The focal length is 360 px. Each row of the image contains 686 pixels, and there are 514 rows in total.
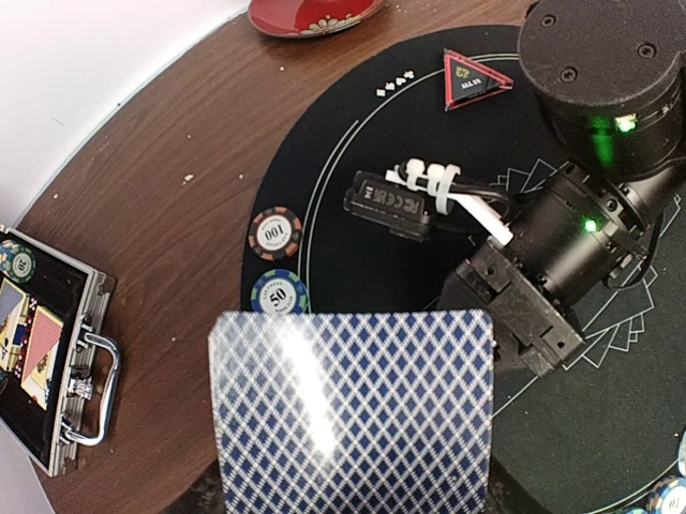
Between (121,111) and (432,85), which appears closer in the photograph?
(432,85)

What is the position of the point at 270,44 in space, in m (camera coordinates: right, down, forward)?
(-0.086, -0.236, 0.325)

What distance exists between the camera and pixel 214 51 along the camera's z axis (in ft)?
1.110

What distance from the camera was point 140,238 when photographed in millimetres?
289

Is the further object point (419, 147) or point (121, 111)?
point (121, 111)

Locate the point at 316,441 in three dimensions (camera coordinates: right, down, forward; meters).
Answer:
(-0.007, 0.035, 0.067)

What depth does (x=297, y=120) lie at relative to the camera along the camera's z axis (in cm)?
29.0

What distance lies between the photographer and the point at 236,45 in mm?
334

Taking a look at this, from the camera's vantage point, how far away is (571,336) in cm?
13.0

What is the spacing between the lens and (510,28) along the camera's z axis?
0.285m

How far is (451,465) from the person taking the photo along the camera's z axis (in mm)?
64

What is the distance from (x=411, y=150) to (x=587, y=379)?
213 mm

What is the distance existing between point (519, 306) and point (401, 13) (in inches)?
13.00

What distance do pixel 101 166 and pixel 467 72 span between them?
0.388m

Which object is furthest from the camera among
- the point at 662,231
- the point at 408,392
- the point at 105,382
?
the point at 105,382

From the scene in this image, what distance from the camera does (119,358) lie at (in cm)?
25.6

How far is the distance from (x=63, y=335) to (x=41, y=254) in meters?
0.112

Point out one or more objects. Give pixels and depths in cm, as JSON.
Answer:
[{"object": "open case", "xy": [99, 293], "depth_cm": 26.5}, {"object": "triangle", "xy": [472, 80], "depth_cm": 26.7}]
